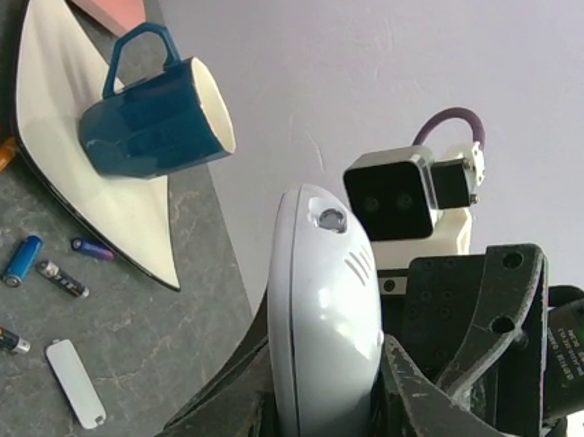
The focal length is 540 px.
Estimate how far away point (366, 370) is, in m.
0.098
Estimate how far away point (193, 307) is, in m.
0.603
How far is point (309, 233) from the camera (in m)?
0.093
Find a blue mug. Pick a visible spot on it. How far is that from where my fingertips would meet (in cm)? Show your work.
Where the fingertips would meet: at (333, 351), depth ≈ 14.9 cm
Blue mug: at (158, 128), depth ≈ 43.2 cm
Ahead = object depth - fingertip depth = 43.2 - 14.9 = 28.3 cm
Right of the fingertips ≈ -14.6 cm
Down from the fingertips ≈ -14.3 cm
Straight-line distance = sqrt(ahead^2 + right^2 + down^2) = sqrt(28.3^2 + (-14.6)^2 + (-14.3)^2) = 34.9 cm
